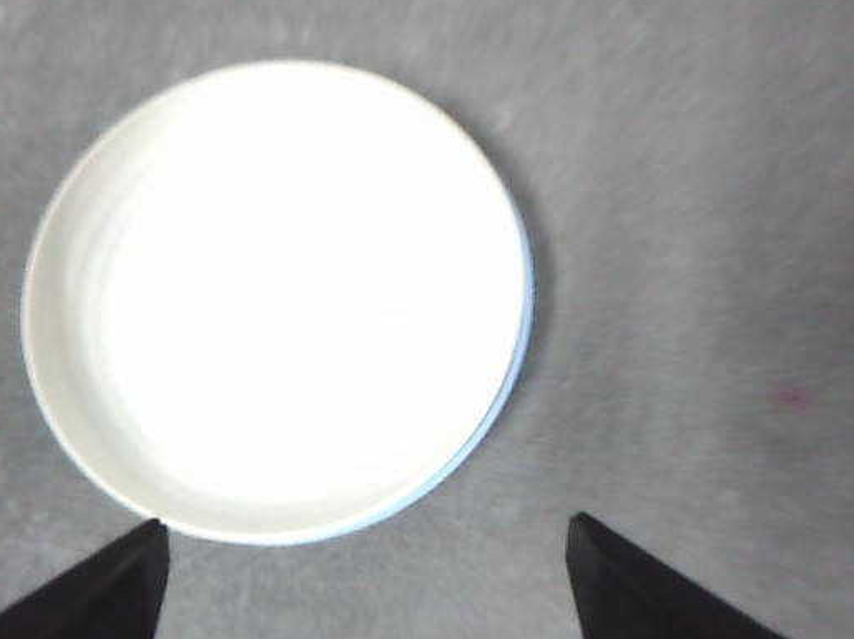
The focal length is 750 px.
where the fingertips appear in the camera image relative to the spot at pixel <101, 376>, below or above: below
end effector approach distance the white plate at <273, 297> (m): 0.216
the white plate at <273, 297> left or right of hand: left
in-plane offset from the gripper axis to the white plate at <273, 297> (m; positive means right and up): [-0.042, -0.022]
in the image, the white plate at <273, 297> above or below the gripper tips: above
